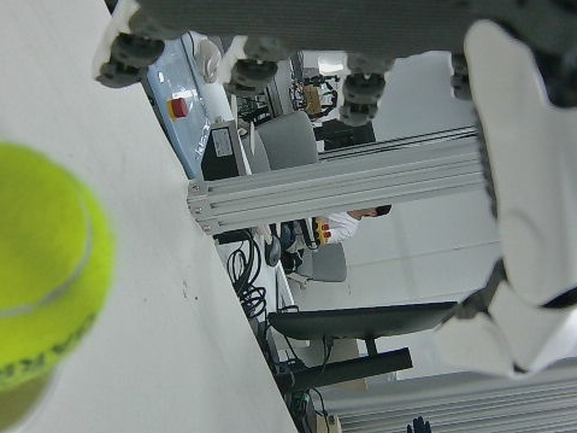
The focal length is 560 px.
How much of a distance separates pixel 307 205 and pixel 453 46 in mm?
584

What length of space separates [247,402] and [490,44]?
807mm

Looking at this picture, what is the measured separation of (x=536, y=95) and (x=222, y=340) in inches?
27.65

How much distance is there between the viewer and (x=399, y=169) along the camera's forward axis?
640mm

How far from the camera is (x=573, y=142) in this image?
0.245 ft

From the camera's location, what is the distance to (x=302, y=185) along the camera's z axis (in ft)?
2.17

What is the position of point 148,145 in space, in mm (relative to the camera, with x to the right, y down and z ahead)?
(-145, -74, 580)

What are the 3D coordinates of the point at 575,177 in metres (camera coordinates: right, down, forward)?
(0.041, -0.005, 0.077)

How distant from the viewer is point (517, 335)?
0.320 ft

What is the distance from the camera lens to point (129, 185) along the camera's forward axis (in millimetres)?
515

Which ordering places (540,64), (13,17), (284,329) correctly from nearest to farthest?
(540,64), (13,17), (284,329)

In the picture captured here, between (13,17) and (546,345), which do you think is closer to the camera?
(546,345)

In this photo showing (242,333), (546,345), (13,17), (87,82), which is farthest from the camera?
(242,333)

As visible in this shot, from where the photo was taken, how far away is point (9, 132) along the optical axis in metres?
0.35

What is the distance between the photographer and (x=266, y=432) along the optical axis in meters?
0.92

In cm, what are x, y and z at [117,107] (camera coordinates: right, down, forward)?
(-15.7, -10.0, 51.2)

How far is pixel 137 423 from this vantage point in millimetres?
462

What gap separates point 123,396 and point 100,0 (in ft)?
1.14

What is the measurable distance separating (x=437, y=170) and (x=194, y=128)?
47.0cm

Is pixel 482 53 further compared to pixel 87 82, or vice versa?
pixel 87 82

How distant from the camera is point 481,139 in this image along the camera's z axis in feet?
0.29

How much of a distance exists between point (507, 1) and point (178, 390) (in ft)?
1.79

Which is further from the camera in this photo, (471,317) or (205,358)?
(205,358)
